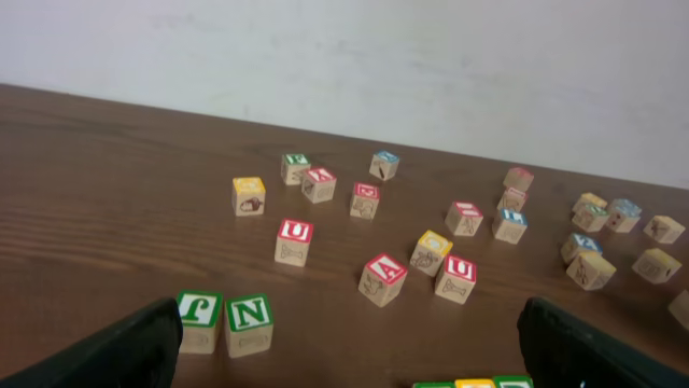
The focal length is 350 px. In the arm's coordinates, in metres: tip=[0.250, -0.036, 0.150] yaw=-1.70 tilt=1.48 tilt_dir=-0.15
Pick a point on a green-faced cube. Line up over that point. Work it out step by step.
Green-faced cube: at (199, 303)
Going straight down, the gripper lands: below the image
Gap right in the image ≈ -0.075 m
Gap up in the image ≈ 0.103 m
Image right, in the arm's axes = (cos(yaw), sin(yaw)) = (cos(-1.70), sin(-1.70)) = (-0.129, -0.992)
Image up, in the arm's axes = (-sin(yaw), cos(yaw)) = (0.992, -0.129)
Move = gap right × image right + gap up × image up = -0.075 × (-0.129, -0.992) + 0.103 × (0.992, -0.129) = (0.112, 0.061) m
Target = tip + move = (0.250, -0.036) + (0.112, 0.061) = (0.362, 0.025) m
Length of the move = √(0.112² + 0.061²) = 0.128 m
Lined up before the move (within 0.02 m)? 0.128 ≥ 0.02, so no
